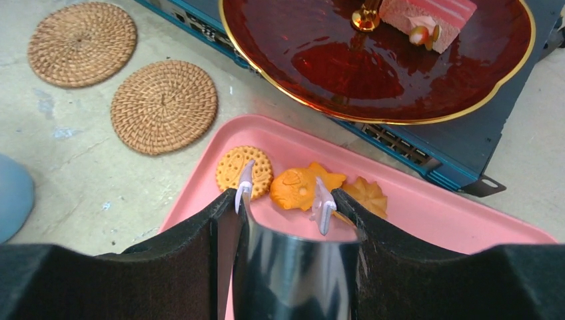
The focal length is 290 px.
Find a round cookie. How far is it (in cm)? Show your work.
Pixel: (234, 160)
Endpoints: (217, 163), (272, 178)
Size in pixels = √((272 − 217)² + (178 − 163)²) = 57 px
True size ≈ 4.8 cm
Distance = focal length × true size ÷ size in pixels = 290 × 4.8 ÷ 57 = 24.4 cm
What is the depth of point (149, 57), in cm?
29.3
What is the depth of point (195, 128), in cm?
26.1
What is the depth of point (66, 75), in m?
0.280
